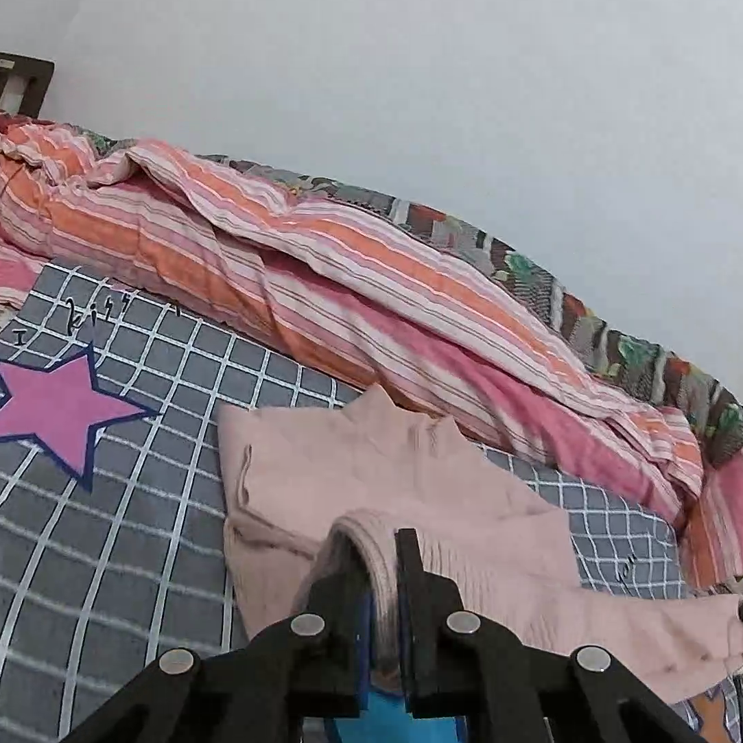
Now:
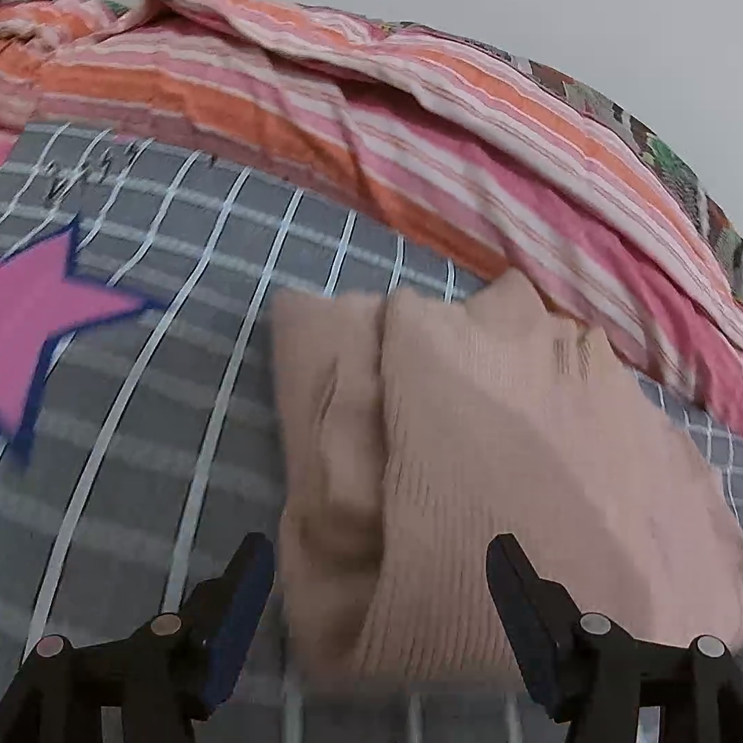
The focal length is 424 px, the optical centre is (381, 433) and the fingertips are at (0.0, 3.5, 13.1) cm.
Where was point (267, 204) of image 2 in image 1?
[213, 346]
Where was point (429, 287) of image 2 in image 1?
[318, 399]
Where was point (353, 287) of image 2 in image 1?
[267, 403]
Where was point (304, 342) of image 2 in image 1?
[237, 436]
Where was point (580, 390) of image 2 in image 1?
[430, 466]
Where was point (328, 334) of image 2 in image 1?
[249, 433]
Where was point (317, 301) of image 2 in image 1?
[245, 411]
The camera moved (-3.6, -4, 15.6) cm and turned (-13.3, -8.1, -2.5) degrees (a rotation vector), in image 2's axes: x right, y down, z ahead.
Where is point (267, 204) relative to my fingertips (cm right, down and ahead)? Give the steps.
Same point in image 1: (213, 346)
Lens distortion: too large to triangulate
Depth by eye: about 24.9 cm
Right of the camera: about -7.7 cm
Down from the camera: about -15.5 cm
Offset = (right, down, depth) - fingertips = (-7.7, -15.5, 24.9) - (0.0, 3.5, 13.1) = (-7.7, -19.0, 11.8) cm
Would closing now pinch that exact spot? no
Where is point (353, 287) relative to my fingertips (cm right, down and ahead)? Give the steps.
Same point in image 1: (267, 403)
Lens distortion: too large to triangulate
Depth by eye: about 26.7 cm
Right of the camera: about -1.8 cm
Down from the camera: about -9.7 cm
Offset = (right, down, depth) - fingertips = (-1.8, -9.7, 26.7) - (0.0, 3.5, 13.1) = (-1.8, -13.2, 13.6) cm
Would closing now pinch that exact spot? no
